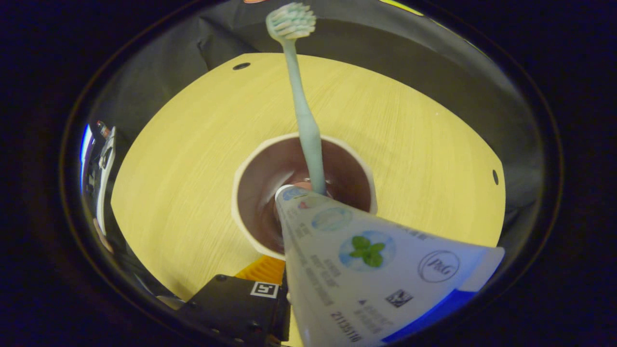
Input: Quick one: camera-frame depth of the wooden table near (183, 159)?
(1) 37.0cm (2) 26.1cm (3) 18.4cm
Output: 3
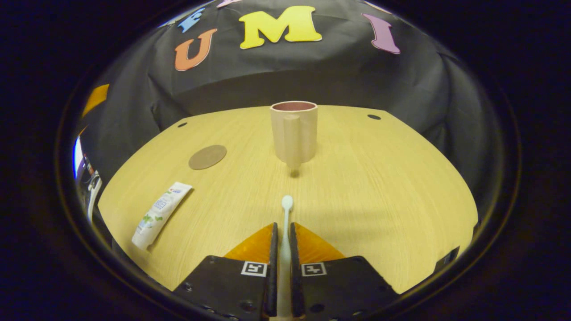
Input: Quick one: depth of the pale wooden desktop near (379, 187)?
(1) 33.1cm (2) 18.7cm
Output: 2
